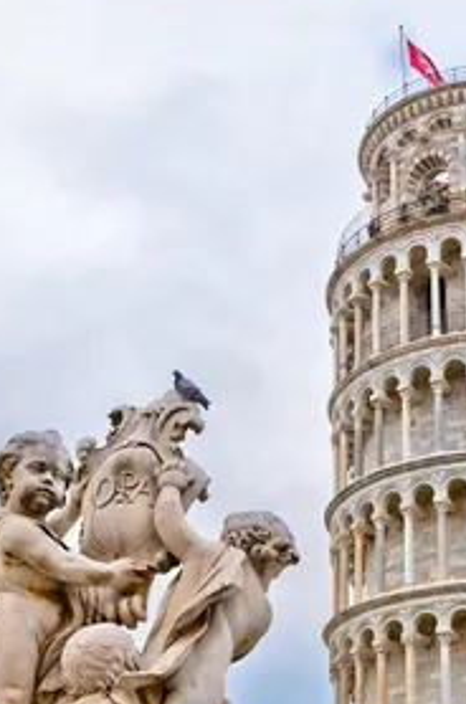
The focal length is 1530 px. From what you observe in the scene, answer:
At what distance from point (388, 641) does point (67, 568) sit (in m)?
41.8

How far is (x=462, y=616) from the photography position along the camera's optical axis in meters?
46.0

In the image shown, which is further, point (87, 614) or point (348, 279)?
point (348, 279)

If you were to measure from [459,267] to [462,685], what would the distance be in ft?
47.0

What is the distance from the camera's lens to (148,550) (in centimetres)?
703

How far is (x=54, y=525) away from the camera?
7.33 meters

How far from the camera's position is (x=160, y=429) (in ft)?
24.0

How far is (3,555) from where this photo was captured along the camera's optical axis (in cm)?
672

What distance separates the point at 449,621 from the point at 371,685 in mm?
3614

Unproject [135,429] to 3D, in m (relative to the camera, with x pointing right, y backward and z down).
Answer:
(-0.47, -7.36, 0.37)

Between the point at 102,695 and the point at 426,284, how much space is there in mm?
46744

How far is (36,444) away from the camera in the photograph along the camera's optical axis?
7029 millimetres

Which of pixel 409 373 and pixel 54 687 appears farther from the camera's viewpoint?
pixel 409 373

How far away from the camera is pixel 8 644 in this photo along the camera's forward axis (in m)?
6.56

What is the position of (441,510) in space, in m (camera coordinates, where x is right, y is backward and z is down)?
(6.60, -47.80, 4.99)

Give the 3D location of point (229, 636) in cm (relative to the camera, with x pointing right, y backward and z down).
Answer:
(-2, -674, 127)

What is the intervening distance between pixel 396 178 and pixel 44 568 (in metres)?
50.3

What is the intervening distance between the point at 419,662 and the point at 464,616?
2.08 meters

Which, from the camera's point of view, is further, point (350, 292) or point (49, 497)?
point (350, 292)

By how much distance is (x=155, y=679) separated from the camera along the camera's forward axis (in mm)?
6413

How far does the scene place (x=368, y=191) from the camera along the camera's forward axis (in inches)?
2281
